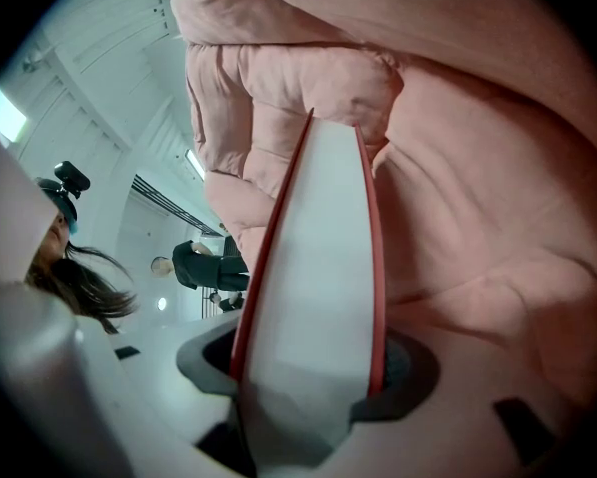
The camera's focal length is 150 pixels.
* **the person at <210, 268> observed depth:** 135.2 cm
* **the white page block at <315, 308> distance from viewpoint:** 7.6 cm
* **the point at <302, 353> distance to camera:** 6.7 cm
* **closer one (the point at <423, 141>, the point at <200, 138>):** the point at <423, 141>
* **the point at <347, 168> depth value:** 10.5 cm
